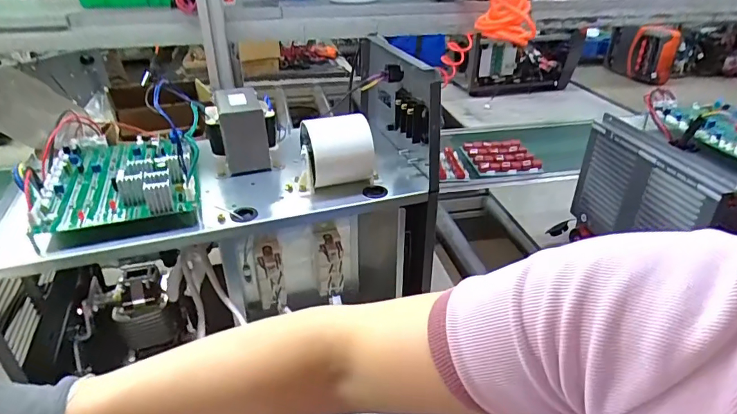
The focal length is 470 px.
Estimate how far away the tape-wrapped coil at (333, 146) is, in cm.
57.7
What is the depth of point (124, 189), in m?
0.530
